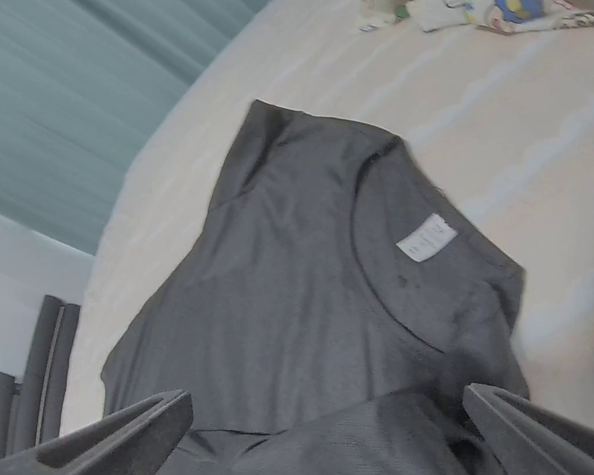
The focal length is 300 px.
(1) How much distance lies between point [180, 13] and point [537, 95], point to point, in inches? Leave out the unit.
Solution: 61.9
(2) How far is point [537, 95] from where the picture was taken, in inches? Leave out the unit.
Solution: 6.1
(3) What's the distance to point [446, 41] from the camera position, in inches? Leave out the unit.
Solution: 9.1
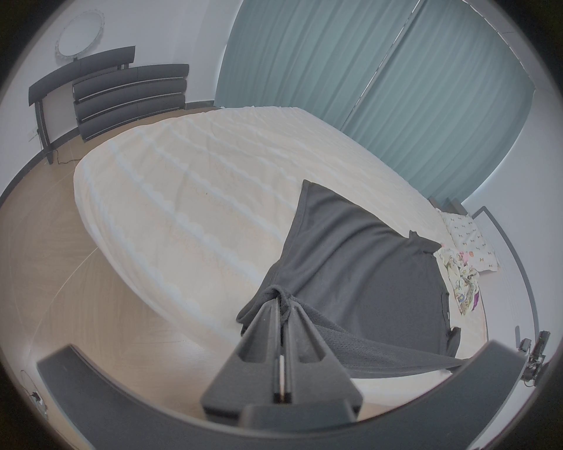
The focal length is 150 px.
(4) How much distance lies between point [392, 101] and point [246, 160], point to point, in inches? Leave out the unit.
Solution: 63.5
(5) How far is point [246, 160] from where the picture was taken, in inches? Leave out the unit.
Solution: 12.9
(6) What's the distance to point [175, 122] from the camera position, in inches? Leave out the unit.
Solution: 12.5
